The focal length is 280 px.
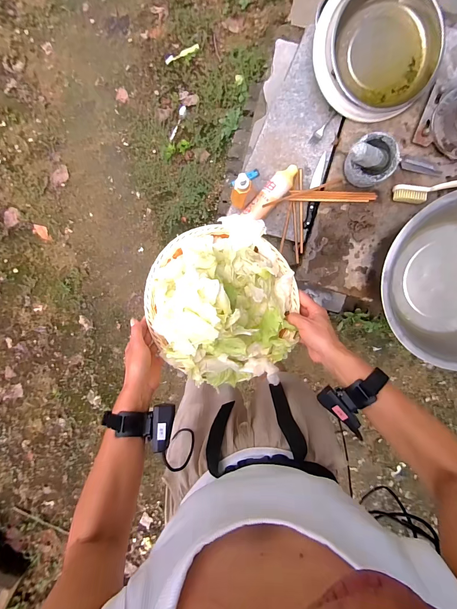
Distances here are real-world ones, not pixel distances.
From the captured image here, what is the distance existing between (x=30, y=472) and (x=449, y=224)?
88.91 inches

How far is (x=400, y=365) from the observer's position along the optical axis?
136.6 centimetres

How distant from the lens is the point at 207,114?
1.31 metres

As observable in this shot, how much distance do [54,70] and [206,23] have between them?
0.79m

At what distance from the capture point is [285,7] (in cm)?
119.7

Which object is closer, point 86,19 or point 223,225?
point 223,225

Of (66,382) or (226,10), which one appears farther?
(66,382)

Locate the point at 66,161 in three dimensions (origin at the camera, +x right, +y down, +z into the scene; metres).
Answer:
(-0.835, -0.739, 1.458)

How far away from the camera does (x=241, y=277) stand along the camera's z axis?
18.76 inches

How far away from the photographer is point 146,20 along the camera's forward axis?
1.36 metres

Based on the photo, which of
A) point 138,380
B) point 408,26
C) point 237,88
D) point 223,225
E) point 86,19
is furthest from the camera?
point 86,19

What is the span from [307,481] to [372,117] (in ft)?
2.76

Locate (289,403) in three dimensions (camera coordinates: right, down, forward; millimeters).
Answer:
(136, 221, 632)

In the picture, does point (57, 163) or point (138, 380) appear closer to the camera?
point (138, 380)

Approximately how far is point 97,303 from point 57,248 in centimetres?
35.1

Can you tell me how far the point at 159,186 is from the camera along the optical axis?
141.9 centimetres

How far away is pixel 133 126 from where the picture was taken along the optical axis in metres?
1.42

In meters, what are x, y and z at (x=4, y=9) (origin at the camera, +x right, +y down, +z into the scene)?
(-1.096, -1.444, 1.383)

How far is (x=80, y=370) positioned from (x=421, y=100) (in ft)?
5.88

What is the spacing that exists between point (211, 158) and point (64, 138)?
31.08 inches

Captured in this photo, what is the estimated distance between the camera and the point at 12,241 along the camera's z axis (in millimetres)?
1504

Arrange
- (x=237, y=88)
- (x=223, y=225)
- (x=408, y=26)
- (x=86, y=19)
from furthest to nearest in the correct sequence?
(x=86, y=19) → (x=237, y=88) → (x=408, y=26) → (x=223, y=225)

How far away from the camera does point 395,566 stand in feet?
0.68
